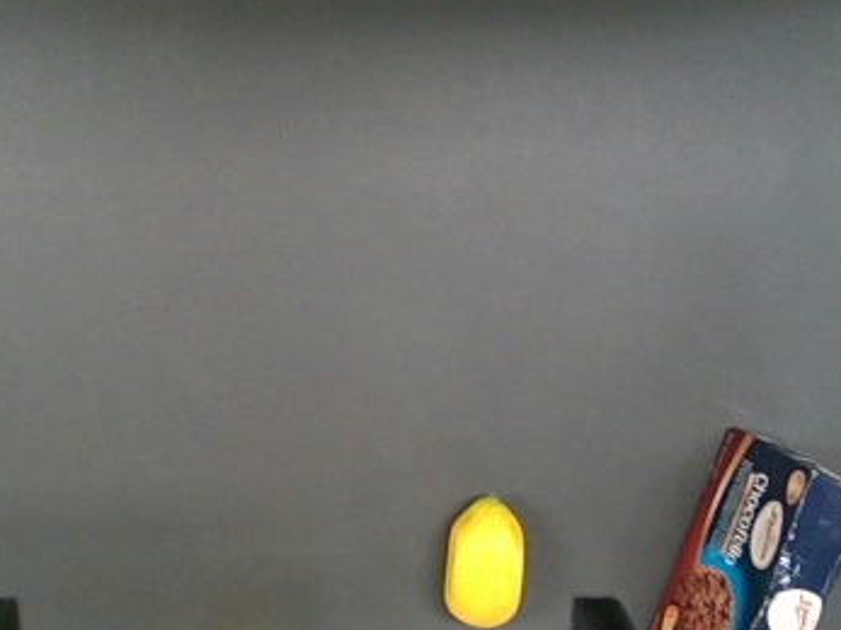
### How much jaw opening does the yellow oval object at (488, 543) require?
1.7 inches

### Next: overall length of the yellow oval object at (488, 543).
Probably 3.1 inches.

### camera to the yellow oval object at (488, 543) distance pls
I'd say 22.7 inches.

